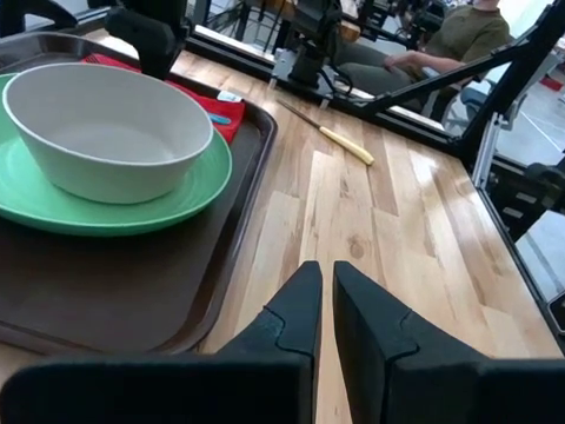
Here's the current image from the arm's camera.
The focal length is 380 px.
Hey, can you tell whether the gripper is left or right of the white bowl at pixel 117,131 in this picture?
Right.
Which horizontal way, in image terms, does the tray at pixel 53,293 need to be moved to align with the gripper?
Right.
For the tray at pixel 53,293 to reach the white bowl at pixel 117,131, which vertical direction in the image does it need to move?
Up.
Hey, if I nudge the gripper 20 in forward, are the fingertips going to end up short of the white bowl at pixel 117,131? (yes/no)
No.
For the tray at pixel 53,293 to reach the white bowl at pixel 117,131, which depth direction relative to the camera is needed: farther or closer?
Farther.
